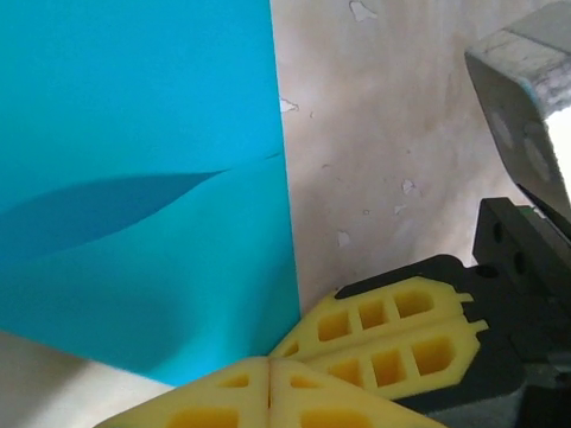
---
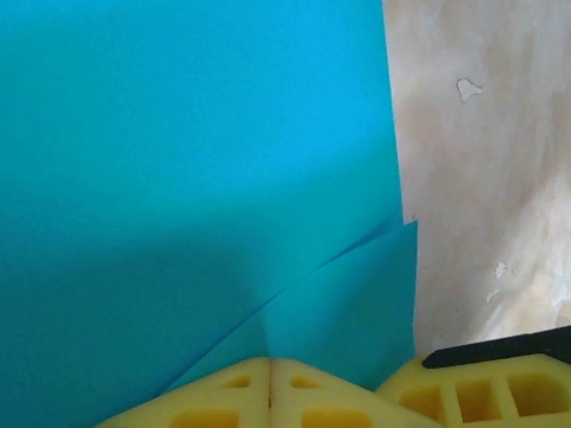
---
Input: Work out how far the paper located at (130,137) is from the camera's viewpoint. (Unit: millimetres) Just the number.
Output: 70
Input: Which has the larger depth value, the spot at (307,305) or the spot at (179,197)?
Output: spot at (307,305)
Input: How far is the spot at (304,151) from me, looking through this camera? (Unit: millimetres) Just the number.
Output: 96
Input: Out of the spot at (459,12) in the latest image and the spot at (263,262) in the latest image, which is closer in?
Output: spot at (263,262) in the latest image
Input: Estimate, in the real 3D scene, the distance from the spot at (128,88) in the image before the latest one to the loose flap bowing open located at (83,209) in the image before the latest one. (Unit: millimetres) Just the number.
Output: 28
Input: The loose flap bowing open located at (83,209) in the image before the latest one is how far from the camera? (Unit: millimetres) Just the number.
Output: 95
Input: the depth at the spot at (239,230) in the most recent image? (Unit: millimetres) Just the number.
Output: 87
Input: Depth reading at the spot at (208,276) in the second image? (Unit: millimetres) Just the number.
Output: 83
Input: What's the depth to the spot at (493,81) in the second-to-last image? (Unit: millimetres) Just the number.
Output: 102
